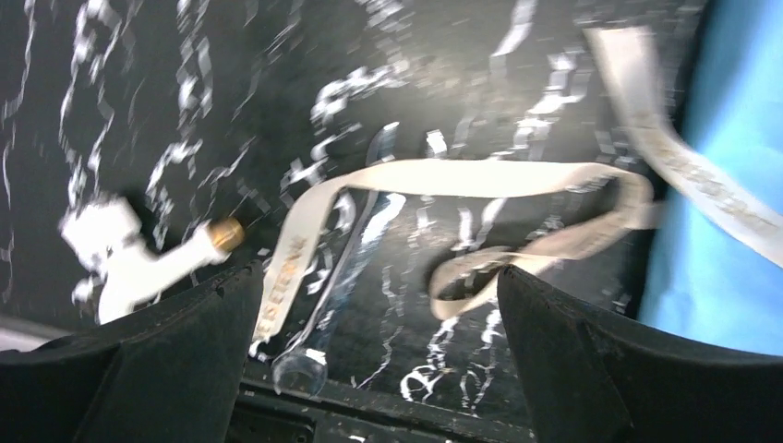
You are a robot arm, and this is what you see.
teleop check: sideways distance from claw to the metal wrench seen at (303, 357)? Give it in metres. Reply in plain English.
Lining my fingers up with the metal wrench seen at (303, 357) takes a sideways move of 0.059 metres left.
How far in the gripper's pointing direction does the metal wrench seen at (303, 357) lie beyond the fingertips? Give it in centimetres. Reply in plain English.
Projected onto the approach axis, the distance from the fingertips to the metal wrench seen at (303, 357) comes to 3.3 centimetres.
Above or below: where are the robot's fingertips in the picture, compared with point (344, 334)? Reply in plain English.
In the picture, the robot's fingertips are above point (344, 334).
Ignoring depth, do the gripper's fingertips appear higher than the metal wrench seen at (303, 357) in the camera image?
Yes.
